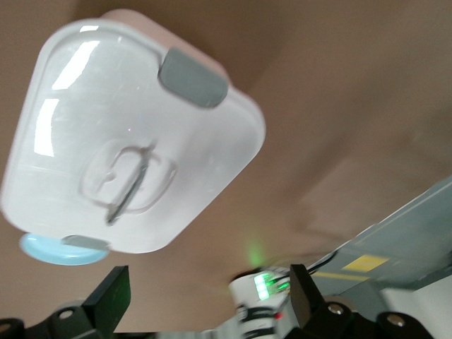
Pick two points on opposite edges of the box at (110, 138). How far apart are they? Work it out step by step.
Actual span ≈ 23.9 cm
Edges: (21, 112), (236, 175)
Apparent span = √((236 - 21)² + (175 - 112)²) = 224 px
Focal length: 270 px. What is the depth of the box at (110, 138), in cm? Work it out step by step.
Distance from the camera = focal length · actual span / apparent span = 270 · 23.9 / 224 = 28.8 cm
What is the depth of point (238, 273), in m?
0.956
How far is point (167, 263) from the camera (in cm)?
82.8
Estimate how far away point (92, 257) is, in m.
0.719
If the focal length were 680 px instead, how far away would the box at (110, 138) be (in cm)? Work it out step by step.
Distance from the camera = focal length · actual span / apparent span = 680 · 23.9 / 224 = 72.6 cm
